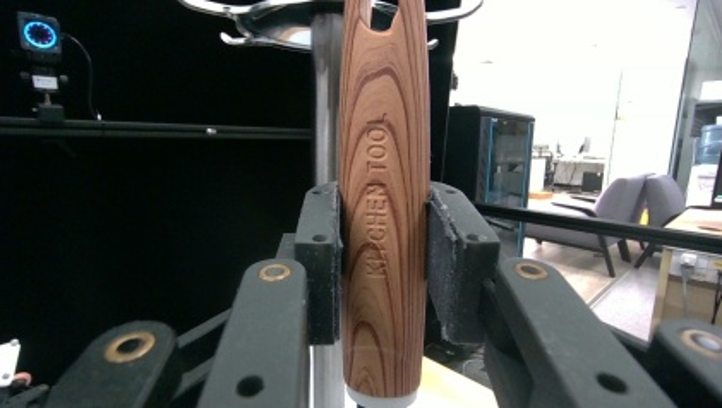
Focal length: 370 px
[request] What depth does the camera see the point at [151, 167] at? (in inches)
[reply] 40.2 inches
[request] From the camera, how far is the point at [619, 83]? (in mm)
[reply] 3689 millimetres
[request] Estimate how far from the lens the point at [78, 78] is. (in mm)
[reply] 872 millimetres
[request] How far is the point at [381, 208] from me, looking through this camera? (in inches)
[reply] 3.8 inches
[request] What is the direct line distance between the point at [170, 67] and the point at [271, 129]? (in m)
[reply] 0.337 metres
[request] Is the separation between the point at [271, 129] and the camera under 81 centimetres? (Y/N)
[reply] N
